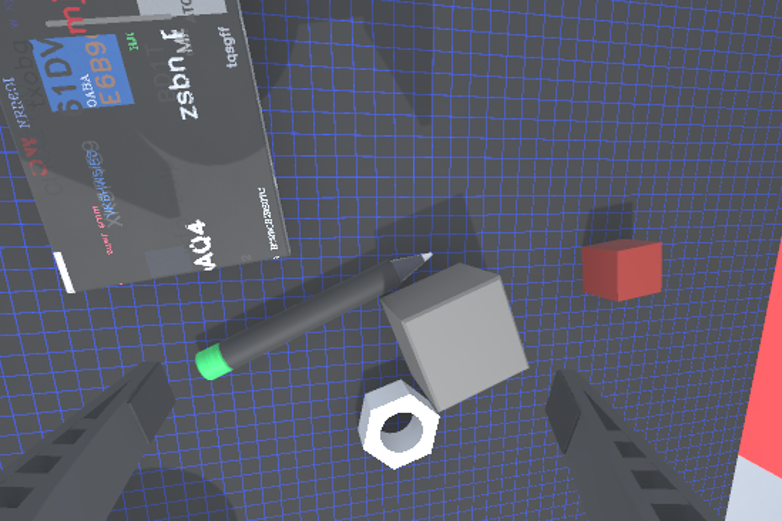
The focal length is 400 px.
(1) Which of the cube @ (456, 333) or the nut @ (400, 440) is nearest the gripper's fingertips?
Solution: the cube
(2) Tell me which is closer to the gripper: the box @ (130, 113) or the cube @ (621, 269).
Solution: the box
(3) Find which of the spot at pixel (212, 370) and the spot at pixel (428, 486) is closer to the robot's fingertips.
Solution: the spot at pixel (212, 370)
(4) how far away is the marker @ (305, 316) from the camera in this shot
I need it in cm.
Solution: approx. 19.8cm
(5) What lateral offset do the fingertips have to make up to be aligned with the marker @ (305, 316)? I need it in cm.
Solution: left by 3.4cm
